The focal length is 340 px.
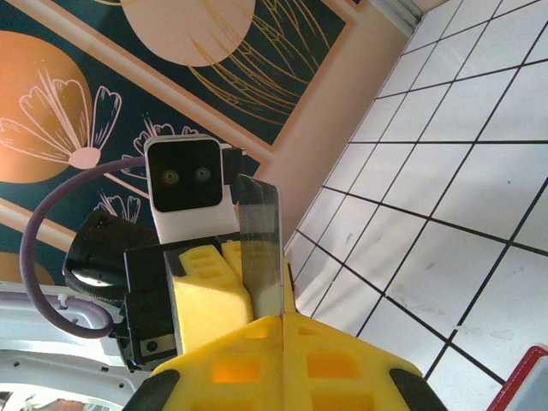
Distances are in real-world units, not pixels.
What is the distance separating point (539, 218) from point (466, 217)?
0.222 feet

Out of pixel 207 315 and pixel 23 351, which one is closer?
pixel 207 315

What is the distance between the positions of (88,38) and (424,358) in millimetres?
717

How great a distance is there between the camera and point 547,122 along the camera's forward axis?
1.026 feet

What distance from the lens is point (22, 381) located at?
0.336 meters

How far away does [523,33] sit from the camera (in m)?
0.399

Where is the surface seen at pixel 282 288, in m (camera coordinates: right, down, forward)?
(0.002, 0.021, 0.092)

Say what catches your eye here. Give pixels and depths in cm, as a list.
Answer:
- credit card [259, 235]: 10.9 cm

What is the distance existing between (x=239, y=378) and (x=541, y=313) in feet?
0.874

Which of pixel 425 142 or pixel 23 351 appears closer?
pixel 23 351

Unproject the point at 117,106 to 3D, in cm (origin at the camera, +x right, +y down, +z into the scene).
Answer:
(-29.5, -19.4, 63.5)

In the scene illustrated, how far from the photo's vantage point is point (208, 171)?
19.9 cm

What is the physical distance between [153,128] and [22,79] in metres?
0.236

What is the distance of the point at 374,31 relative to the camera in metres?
0.726

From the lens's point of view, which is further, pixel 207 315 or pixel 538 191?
pixel 538 191

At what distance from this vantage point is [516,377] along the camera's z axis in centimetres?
23.2

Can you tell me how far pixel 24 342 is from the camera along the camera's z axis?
303 millimetres

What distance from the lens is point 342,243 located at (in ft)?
1.658
